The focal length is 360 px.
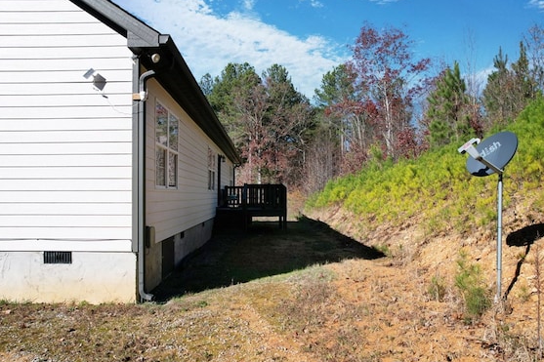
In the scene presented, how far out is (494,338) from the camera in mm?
3162

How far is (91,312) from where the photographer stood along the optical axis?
4242 mm

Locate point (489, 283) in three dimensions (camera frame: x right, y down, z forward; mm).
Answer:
(2573, 1216, 4333)

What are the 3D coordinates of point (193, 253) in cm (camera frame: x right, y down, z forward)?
(-185, 171, 837)

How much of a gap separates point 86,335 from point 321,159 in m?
23.8

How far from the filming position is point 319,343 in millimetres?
3379

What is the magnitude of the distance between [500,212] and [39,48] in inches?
235

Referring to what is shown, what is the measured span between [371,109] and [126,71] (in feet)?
48.9

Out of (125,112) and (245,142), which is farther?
(245,142)

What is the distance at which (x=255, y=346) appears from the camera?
336cm

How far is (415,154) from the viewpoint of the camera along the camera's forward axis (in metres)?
14.1

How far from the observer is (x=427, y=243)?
21.9 ft

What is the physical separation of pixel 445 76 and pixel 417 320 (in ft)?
38.2

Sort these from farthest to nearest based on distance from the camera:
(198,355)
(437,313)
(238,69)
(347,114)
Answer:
(238,69)
(347,114)
(437,313)
(198,355)

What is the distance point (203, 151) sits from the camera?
9880mm

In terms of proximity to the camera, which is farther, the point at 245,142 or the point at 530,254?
the point at 245,142

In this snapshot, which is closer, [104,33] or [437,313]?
[437,313]

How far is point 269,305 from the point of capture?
454 cm

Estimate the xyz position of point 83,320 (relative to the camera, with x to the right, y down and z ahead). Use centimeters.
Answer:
(-216, 160, 399)

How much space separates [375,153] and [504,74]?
5.01 meters

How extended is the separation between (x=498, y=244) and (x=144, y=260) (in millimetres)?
4159

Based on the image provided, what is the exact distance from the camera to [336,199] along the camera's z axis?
15.0 meters

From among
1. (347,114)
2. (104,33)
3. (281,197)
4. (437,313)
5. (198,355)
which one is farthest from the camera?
(347,114)
